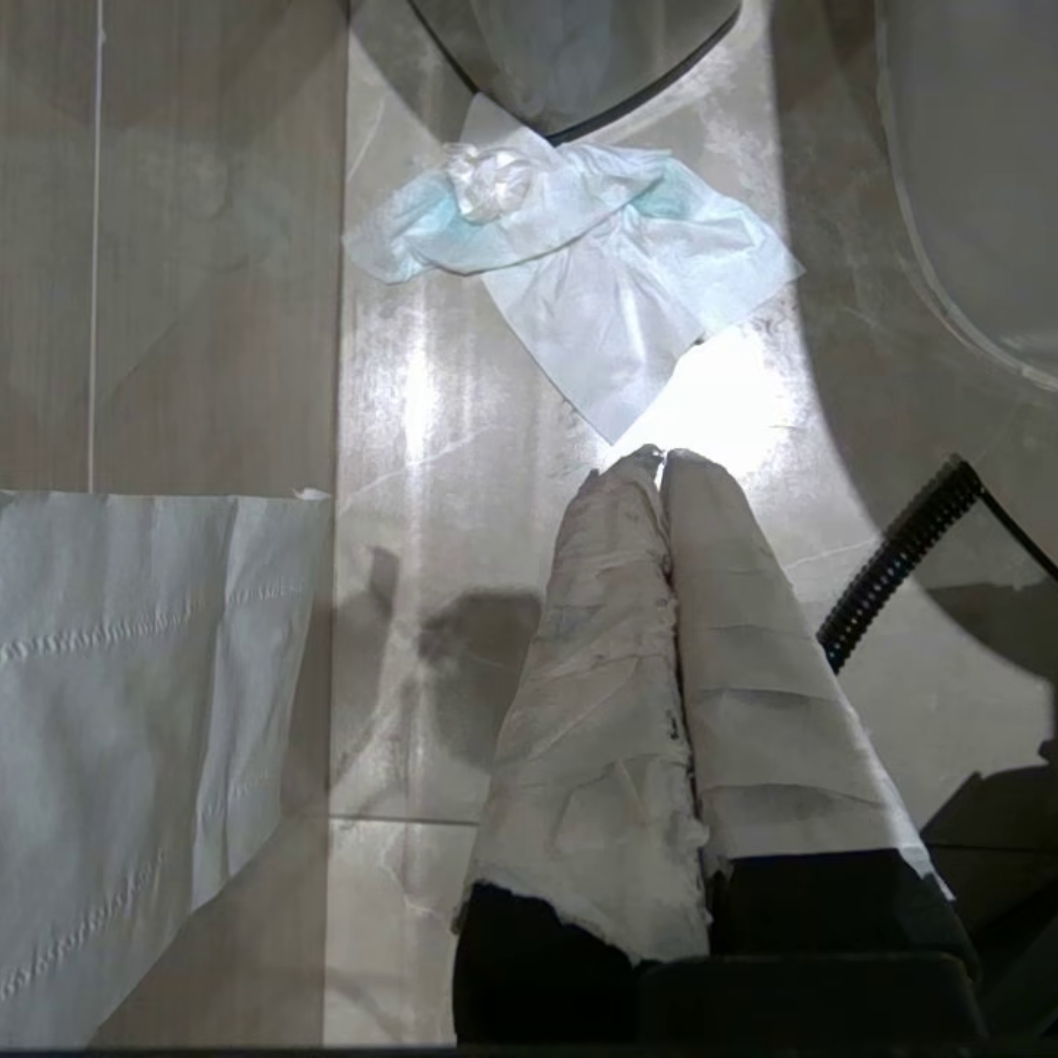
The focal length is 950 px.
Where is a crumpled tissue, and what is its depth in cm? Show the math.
Location: (576, 250)
Opposite edges: (444, 161), (701, 340)
Apparent size = sqrt((701 - 444)^2 + (340 - 161)^2) = 313 px
Real size: about 19.5 cm
Distance from the camera = focal length * real size / apparent size = 950 * 19.5 / 313 = 59.2 cm
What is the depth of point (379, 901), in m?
0.609
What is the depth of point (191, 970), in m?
0.424
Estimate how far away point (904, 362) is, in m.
0.597
